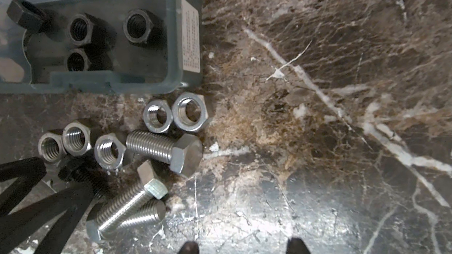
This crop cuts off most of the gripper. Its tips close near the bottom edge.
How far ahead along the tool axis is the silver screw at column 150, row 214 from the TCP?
~5.9 centimetres.
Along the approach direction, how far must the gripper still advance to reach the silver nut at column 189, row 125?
~7.7 centimetres.
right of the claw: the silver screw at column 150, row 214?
Nope.
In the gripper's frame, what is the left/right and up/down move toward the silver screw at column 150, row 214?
Left 6.2 centimetres, down 4.5 centimetres.
